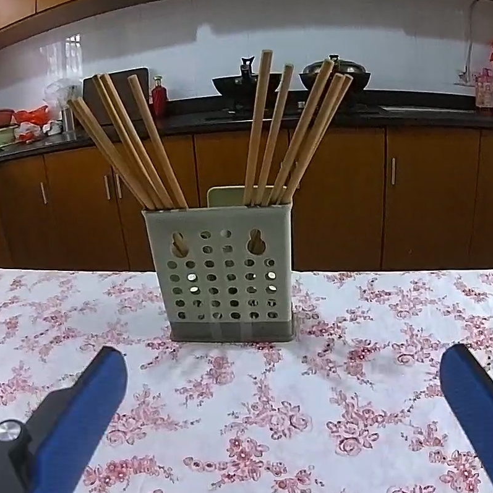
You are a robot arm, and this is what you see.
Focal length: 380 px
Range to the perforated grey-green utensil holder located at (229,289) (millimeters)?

~358 millimeters

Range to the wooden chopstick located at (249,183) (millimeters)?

~307 millimeters

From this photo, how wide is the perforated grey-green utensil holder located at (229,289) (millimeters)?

~129 millimeters

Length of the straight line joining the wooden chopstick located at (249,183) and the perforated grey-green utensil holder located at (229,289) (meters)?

~0.109 meters

